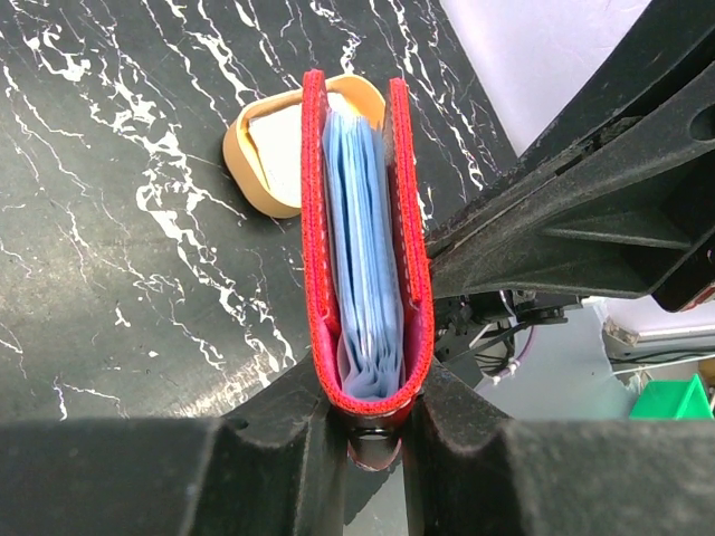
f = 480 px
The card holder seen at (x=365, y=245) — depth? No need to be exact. 9 centimeters
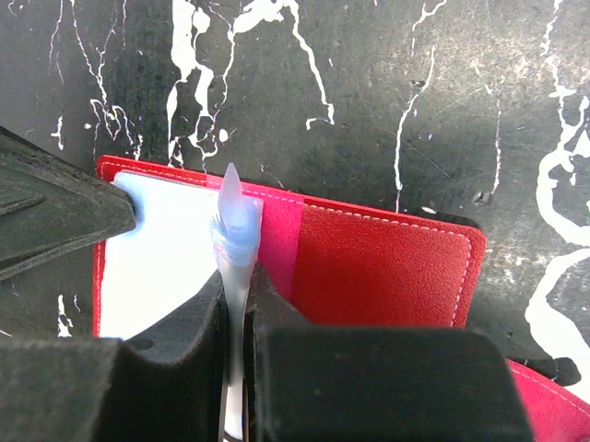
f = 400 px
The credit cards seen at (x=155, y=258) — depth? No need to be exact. 17 centimeters
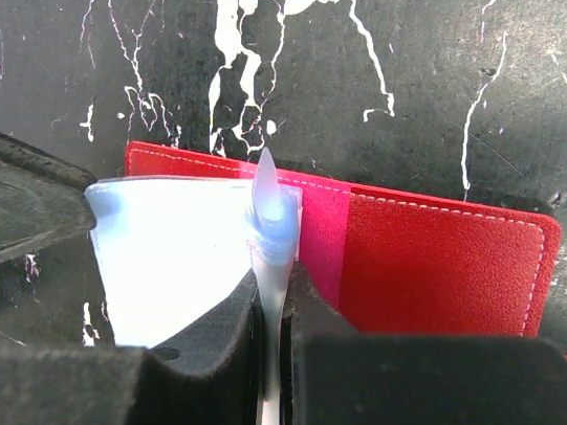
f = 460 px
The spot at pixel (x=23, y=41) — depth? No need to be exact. 21 centimeters
